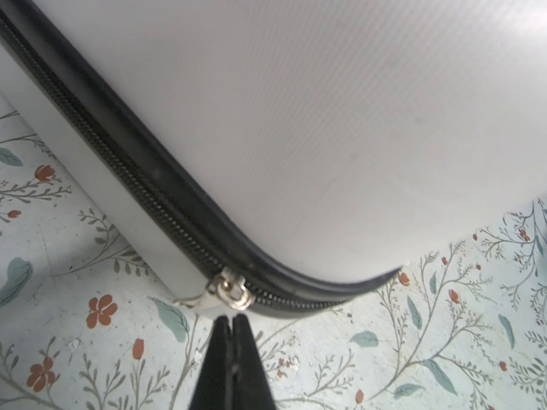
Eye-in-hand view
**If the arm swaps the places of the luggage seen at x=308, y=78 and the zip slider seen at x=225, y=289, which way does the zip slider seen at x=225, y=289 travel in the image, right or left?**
right

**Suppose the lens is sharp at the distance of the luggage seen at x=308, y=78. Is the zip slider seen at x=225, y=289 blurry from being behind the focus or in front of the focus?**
behind the focus

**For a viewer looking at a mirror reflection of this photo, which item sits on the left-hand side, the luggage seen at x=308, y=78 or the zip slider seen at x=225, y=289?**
the luggage

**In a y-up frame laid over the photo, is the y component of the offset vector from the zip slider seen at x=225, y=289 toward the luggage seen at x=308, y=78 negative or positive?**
positive

